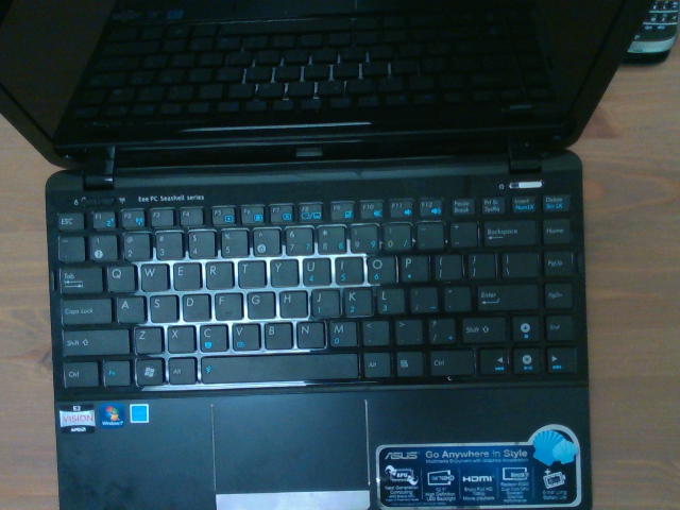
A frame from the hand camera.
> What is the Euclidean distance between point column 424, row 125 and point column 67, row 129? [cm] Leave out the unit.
15.6
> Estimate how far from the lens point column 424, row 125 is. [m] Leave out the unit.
0.280
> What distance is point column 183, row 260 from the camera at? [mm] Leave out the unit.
291
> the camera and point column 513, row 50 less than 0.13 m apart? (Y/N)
N
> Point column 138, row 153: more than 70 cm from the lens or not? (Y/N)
N
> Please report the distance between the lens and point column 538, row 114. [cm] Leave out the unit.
27.6
